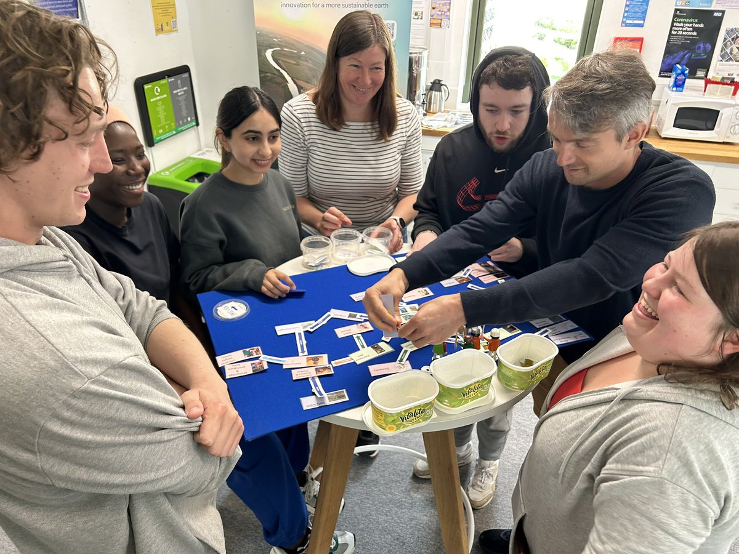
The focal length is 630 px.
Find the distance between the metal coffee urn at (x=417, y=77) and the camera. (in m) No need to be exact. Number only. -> 3.34
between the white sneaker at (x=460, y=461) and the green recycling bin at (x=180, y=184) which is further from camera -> green recycling bin
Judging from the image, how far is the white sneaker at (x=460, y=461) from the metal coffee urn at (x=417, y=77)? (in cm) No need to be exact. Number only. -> 206
